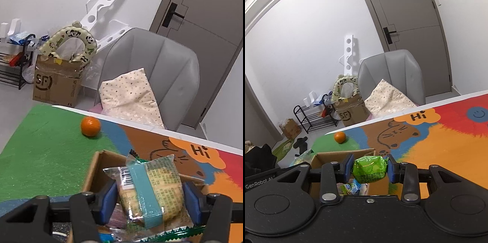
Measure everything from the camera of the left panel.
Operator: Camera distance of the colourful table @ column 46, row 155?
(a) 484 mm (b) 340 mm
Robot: (b) 340 mm
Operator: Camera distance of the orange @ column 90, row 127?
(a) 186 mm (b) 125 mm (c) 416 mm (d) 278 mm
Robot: (c) 416 mm
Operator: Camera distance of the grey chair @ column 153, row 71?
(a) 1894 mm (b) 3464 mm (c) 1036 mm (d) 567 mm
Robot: (c) 1036 mm
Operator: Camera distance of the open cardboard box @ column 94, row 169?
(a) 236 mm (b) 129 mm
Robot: (a) 236 mm
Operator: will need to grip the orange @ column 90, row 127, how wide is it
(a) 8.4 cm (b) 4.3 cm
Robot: (b) 4.3 cm
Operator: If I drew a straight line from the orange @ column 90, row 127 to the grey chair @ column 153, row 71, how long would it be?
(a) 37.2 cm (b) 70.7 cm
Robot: (b) 70.7 cm
